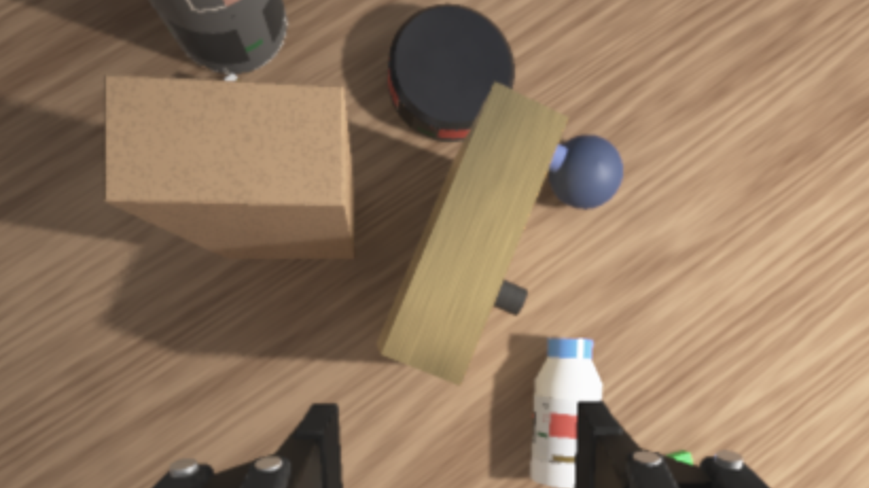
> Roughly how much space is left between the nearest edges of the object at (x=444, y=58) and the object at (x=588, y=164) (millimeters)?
46
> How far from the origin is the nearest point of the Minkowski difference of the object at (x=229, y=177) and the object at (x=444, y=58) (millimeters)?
60
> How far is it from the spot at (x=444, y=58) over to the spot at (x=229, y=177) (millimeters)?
222
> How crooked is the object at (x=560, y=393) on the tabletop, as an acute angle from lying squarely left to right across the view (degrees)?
87
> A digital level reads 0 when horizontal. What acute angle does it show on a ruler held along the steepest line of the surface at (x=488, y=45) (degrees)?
1
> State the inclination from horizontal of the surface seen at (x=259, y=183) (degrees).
0
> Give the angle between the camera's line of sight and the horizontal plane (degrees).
80
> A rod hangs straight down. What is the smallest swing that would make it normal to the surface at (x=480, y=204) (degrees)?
0
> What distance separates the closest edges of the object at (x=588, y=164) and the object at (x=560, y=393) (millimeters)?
91
